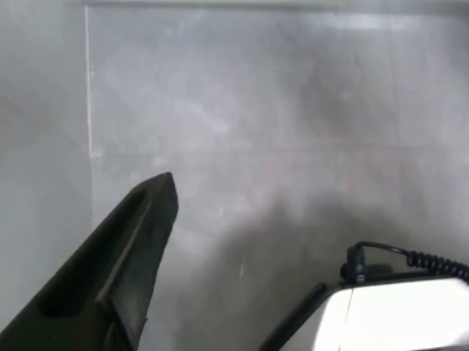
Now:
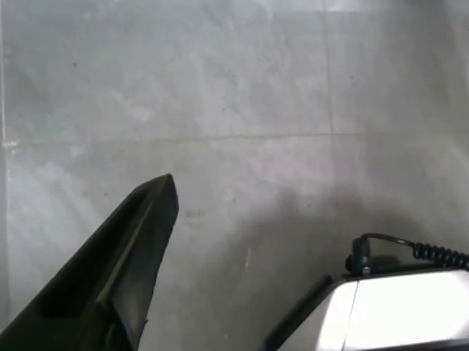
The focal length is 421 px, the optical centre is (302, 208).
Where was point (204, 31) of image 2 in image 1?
[278, 47]
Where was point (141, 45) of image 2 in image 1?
[219, 60]
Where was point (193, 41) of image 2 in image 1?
[269, 57]
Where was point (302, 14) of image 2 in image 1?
[369, 33]
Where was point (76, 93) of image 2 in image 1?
[158, 105]
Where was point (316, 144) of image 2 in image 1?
[383, 156]
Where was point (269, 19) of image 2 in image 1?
[339, 37]
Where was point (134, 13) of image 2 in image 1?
[213, 30]
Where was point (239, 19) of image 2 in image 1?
[311, 37]
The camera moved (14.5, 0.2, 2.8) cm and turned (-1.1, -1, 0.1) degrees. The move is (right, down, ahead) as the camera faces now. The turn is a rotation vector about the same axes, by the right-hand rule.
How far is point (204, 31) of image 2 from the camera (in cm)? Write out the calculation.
Match in image 1: (278, 47)
Lens distortion: small
With the camera's turn undone = (278, 47) rotated by (1.1, 1, -0.1) degrees = (285, 38)
Shift in x = 285 - 204 = 81 px
Pixels from centre = 285 - 302 = -17 px
Depth = (focal length · move right - pixels from centre · move ahead) / shift = (421 · 14.5 - (-17) · 2.8) / 81 = (6104.5 - (-47.6)) / 81 = 6152.1 / 81 = 76.0 cm
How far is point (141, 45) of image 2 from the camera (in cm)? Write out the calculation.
Match in image 1: (219, 60)
Lens distortion: small
With the camera's turn undone = (219, 60) rotated by (1.1, 1, -0.1) degrees = (226, 52)
Shift in x = 226 - 141 = 85 px
Pixels from centre = 226 - 302 = -76 px
Depth = (focal length · move right - pixels from centre · move ahead) / shift = (421 · 14.5 - (-76) · 2.8) / 85 = (6104.5 - (-212.8)) / 85 = 6317.3 / 85 = 74.3 cm
